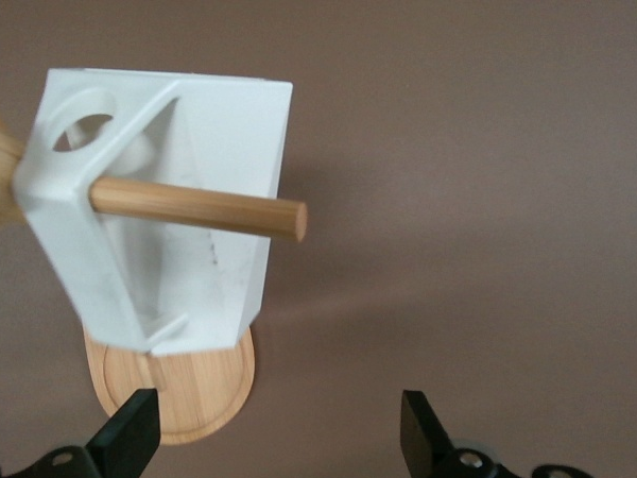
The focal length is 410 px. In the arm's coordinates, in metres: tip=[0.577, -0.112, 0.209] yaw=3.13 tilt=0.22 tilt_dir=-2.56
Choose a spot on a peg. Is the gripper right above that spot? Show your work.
Peg: at (212, 207)
Spot straight below the gripper: (253, 335)
Error right in the picture ~ -0.023 m
Error up in the picture ~ 0.073 m
Picture right, in the arm's axes = (cos(yaw), sin(yaw)) = (cos(3.13), sin(3.13)) = (-1.000, 0.012)
Picture up, in the arm's axes = (-sin(yaw), cos(yaw)) = (-0.012, -1.000)
Move = error right * picture right + error up * picture up = -0.023 * (-1.000, 0.012) + 0.073 * (-0.012, -1.000) = (0.022, -0.073) m
New position = tip + move = (0.577, -0.112) + (0.022, -0.073) = (0.599, -0.185) m
Length of the move = sqrt(0.022**2 + (-0.073)**2) = 0.076 m
Lined up (within 0.02 m)? 0.076 >= 0.02, so no
